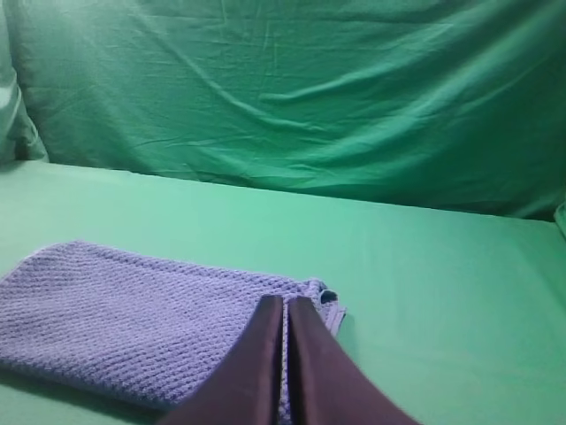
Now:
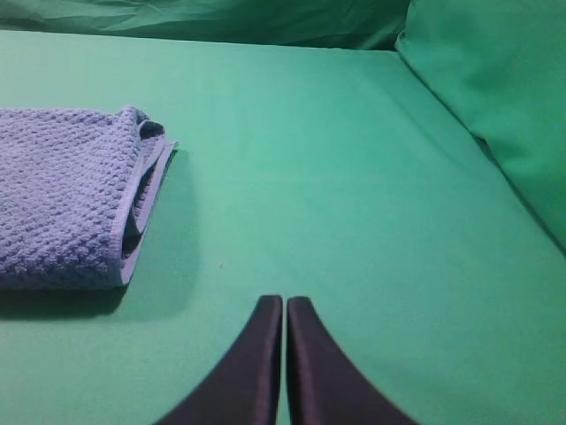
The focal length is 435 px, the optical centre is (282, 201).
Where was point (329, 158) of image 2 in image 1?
[480, 341]
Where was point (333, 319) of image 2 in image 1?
out of view
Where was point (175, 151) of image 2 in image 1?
[344, 315]
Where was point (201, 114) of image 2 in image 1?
[365, 279]
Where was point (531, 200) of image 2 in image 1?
out of view
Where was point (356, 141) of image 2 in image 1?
[508, 325]
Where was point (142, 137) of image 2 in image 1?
[322, 303]
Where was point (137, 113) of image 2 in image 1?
[319, 284]
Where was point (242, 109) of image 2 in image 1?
[401, 277]
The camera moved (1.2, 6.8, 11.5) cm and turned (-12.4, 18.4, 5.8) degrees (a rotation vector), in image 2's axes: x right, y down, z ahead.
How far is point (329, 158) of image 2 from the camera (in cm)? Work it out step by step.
Same point in image 1: (480, 341)
Lens distortion: small
Without the rotation = (480, 341) rotated by (12.4, -18.4, -5.8) degrees = (331, 223)
Disparity in y = 223 - 158 = 65 px
Pixels from centre = 223 - 201 = 22 px
Depth = (focal length * move down - pixels from centre * move ahead) / disparity = (435 * 6.8 - 22 * 11.5) / 65 = (2958 - 253) / 65 = 2705 / 65 = 41.6 cm
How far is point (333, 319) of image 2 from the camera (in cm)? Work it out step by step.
Same point in image 1: out of view, so can't triangulate
Estimated depth ≈ 27.3 cm
